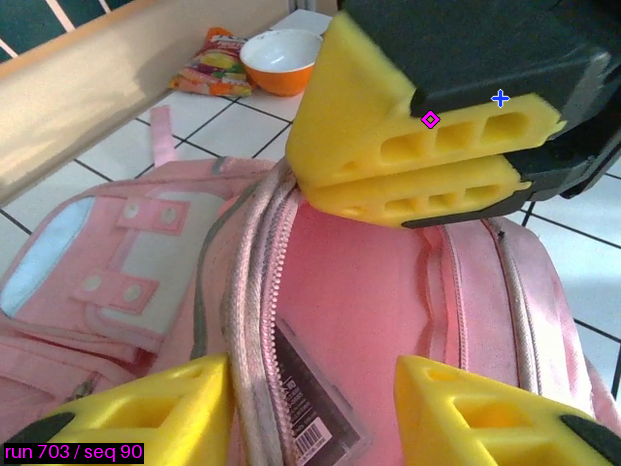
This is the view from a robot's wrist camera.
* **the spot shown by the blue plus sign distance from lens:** 3.0 inches
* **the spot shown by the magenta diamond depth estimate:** 3.1 inches
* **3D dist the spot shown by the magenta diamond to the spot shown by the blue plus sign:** 0.6 inches
